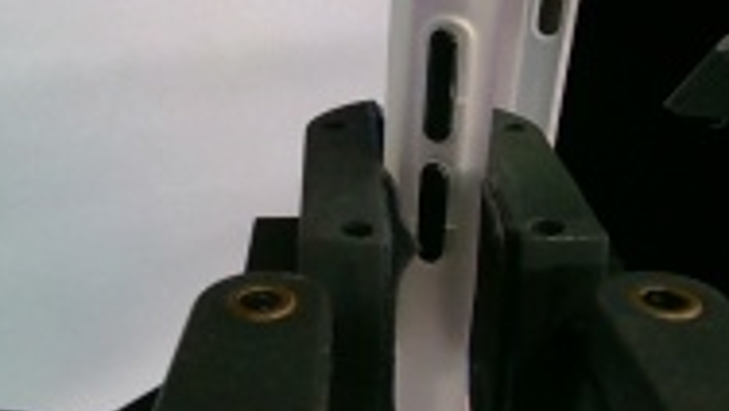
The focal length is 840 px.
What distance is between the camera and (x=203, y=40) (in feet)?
1.213

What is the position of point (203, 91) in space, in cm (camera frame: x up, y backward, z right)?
(4.9, -35.9, -6.9)

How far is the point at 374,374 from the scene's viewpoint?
0.280 feet

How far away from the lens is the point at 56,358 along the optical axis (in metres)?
0.267

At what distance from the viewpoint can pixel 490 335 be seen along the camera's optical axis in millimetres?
89

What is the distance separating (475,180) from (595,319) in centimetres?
2.3

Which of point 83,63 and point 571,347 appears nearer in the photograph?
point 571,347

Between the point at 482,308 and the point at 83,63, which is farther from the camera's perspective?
the point at 83,63

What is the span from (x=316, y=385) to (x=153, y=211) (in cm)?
26.2

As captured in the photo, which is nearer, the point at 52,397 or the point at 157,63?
the point at 52,397

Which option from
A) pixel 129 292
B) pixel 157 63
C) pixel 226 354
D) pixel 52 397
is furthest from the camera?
pixel 157 63

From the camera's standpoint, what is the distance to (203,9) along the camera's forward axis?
377 mm

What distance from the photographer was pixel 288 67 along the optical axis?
1.350 feet

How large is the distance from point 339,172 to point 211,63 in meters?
0.286

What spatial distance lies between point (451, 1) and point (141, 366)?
9.32 inches

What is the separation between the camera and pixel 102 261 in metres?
0.292

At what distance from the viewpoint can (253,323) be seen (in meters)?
0.074

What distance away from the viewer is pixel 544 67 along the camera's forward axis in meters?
0.150

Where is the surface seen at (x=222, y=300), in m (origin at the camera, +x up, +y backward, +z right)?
(-0.009, -0.077, -0.013)

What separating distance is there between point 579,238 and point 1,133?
0.804 ft

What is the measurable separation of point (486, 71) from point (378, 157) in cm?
1.8

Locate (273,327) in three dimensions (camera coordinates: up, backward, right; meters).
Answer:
(-0.011, -0.073, -0.008)

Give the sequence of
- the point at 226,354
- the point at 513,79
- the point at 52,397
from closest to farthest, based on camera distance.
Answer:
the point at 226,354 < the point at 513,79 < the point at 52,397
